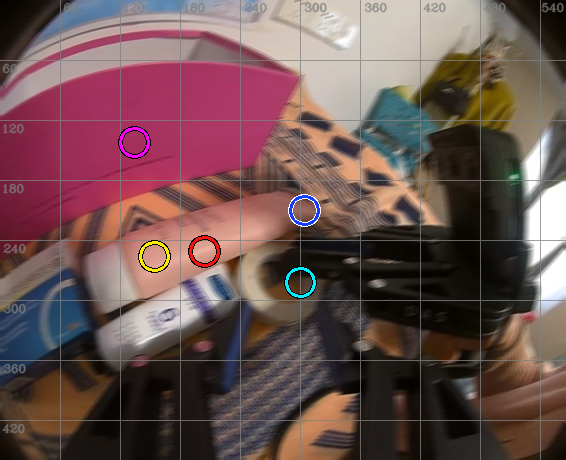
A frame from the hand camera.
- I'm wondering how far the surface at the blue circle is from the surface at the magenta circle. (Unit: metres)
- 0.134 m
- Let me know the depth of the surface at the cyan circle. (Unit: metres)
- 0.154 m
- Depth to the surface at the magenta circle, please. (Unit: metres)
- 0.103 m
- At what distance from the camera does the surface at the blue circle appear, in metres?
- 0.167 m
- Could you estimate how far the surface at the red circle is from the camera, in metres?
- 0.112 m
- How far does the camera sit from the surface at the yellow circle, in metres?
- 0.096 m
